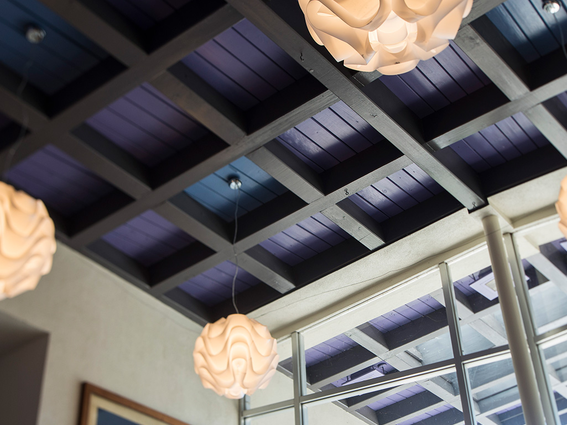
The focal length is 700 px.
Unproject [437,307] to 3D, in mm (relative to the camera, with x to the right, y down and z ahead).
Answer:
(1387, 858, 6144)

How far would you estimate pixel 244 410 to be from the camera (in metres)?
7.13

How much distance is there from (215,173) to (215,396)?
2508mm

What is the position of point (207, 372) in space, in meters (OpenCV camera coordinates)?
(-0.54, 1.15, 5.12)

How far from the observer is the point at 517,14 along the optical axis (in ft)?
14.4

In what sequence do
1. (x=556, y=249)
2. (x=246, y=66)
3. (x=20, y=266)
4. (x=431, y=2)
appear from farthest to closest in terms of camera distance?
1. (x=556, y=249)
2. (x=246, y=66)
3. (x=20, y=266)
4. (x=431, y=2)

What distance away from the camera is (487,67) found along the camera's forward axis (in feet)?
14.6

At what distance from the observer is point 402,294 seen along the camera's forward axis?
6.45m

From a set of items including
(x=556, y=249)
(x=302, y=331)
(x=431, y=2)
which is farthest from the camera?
(x=302, y=331)

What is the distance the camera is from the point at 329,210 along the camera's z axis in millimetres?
5690

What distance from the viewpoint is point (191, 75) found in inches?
187

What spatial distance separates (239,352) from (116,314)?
168cm

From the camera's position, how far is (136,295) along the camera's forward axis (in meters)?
6.53

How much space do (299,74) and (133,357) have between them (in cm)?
302

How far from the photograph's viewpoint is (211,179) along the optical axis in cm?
568

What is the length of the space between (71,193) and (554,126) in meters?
3.78

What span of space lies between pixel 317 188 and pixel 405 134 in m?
0.88

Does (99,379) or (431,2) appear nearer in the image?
(431,2)

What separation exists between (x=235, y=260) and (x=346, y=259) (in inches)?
38.6

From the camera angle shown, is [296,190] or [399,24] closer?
[399,24]

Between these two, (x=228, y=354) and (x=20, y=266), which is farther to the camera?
(x=228, y=354)

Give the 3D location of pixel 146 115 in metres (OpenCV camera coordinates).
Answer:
(-0.95, -0.69, 5.14)

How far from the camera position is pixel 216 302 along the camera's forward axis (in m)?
7.07
